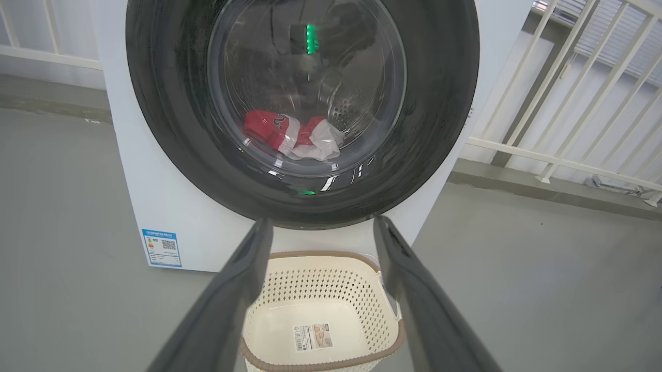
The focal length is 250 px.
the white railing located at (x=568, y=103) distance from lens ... 110 centimeters
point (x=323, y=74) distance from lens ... 42 centimeters
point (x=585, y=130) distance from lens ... 118 centimeters
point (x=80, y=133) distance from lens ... 91 centimeters
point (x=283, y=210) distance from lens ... 43 centimeters
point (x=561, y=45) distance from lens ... 102 centimeters
